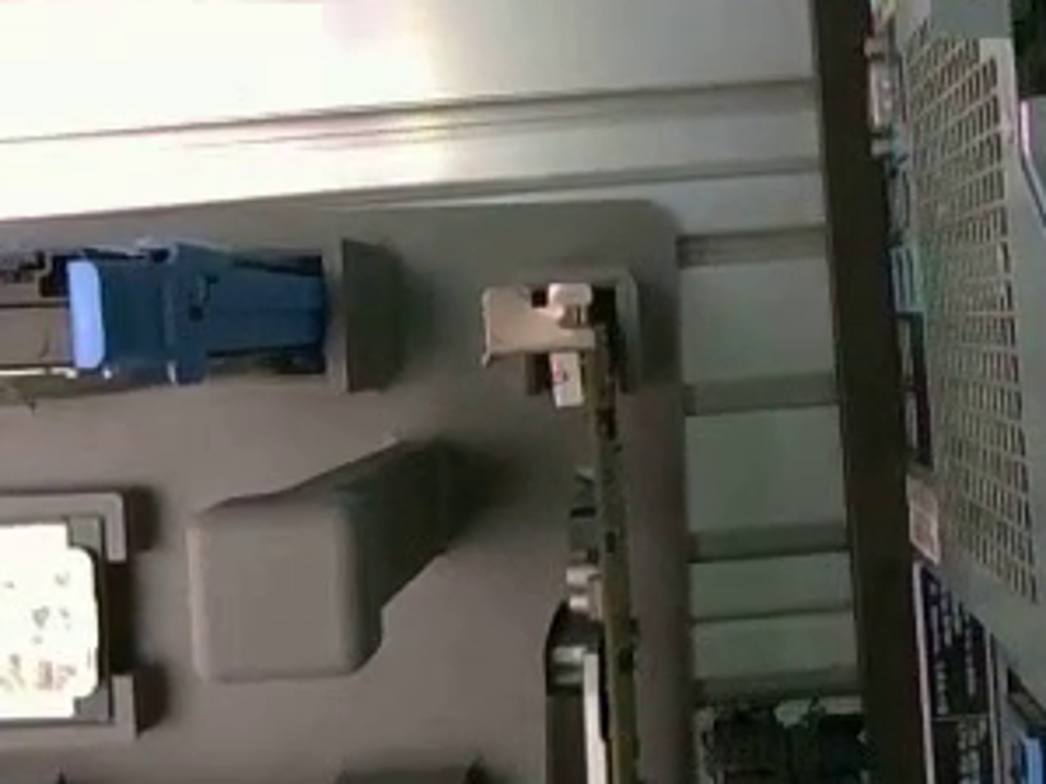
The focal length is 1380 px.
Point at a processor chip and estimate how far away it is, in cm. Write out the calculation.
Position in the image: (8, 600)
Endpoints: (7, 527), (17, 723)
Span in pixels = √((17 − 7)² + (723 − 527)²) = 196 px
Physical span ≈ 5.0 cm
Depth = focal length × physical span / span in pixels = 1380 × 5.0 / 196 = 35.2 cm
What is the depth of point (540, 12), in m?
0.367
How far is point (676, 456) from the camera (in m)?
0.370
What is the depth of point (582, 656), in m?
0.297
